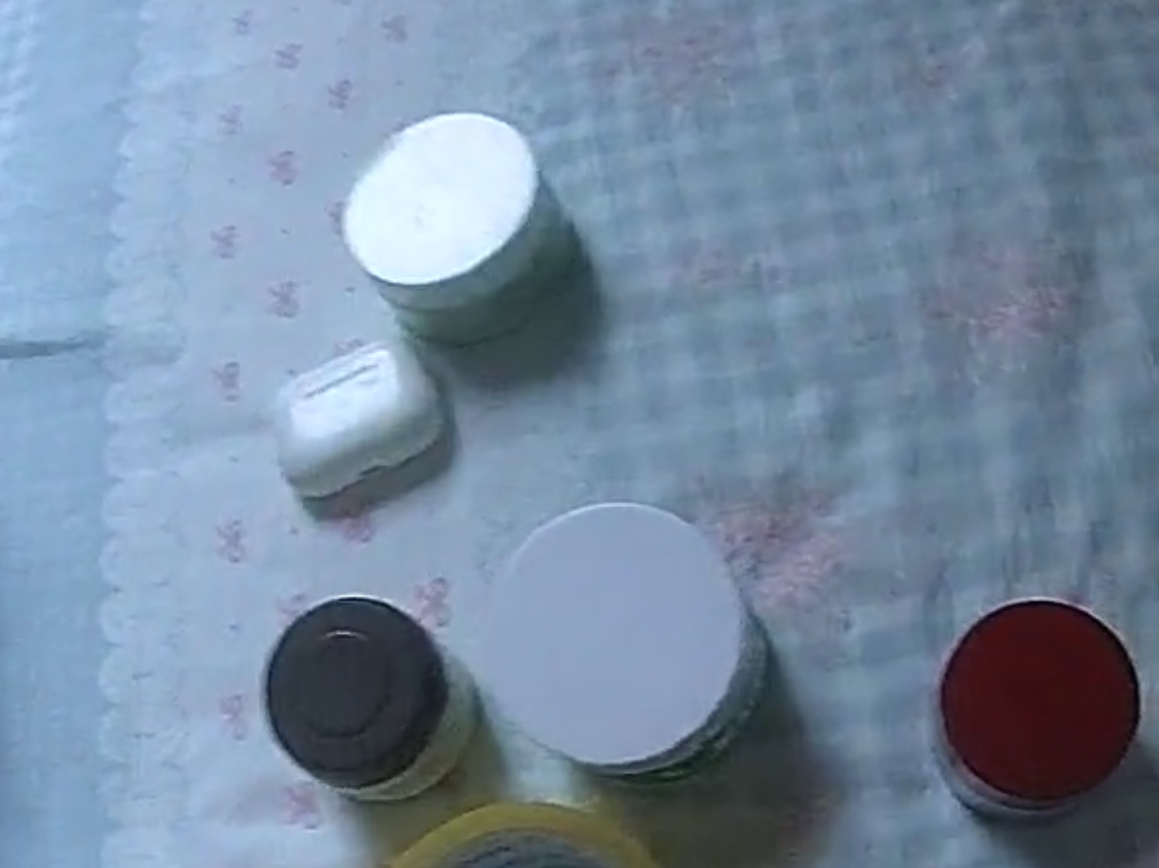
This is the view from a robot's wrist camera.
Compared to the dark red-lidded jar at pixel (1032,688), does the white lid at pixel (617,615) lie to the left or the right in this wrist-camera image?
left
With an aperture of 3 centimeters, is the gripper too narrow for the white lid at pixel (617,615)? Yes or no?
yes
